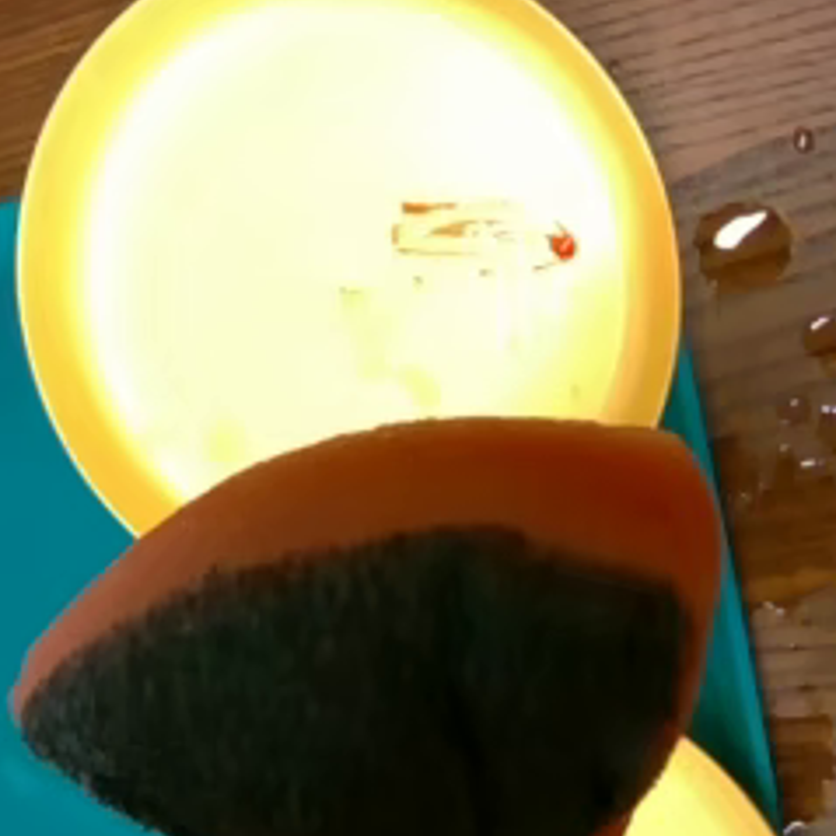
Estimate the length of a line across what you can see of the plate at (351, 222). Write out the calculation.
Real size ≈ 17.7 cm
Opposite edges: (18, 273), (645, 143)
Size in pixels = sqrt((645 - 18)^2 + (273 - 143)^2) = 640 px
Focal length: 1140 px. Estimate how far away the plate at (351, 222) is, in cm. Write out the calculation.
Distance from the camera = focal length * real size / size in pixels = 1140 * 17.7 / 640 = 31.5 cm
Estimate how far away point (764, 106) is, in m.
0.30
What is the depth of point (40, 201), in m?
0.32
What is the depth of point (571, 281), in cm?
30.7
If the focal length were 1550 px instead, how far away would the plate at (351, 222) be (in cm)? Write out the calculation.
Distance from the camera = focal length * real size / size in pixels = 1550 * 17.7 / 640 = 42.9 cm
